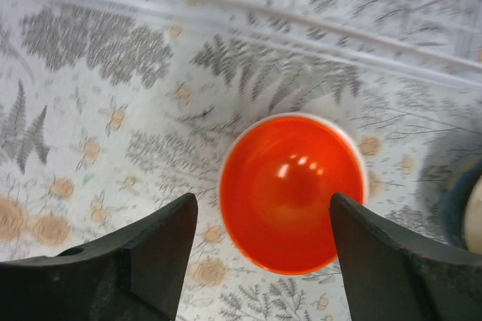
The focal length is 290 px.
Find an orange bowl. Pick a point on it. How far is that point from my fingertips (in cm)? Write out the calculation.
Where the fingertips would meet: pixel (262, 199), depth ≈ 14.9 cm
Orange bowl: pixel (294, 163), depth ≈ 24.9 cm
Forward = object depth - fingertip depth = 24.9 - 14.9 = 10.0 cm
Right of the fingertips ≈ 2.6 cm
Down from the fingertips ≈ -1.9 cm
Total distance = √(forward² + right² + down²) = √(10.0² + 2.6² + (-1.9)²) = 10.5 cm
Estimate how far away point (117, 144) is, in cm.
25.4
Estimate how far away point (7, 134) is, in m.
0.242
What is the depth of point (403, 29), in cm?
27.5
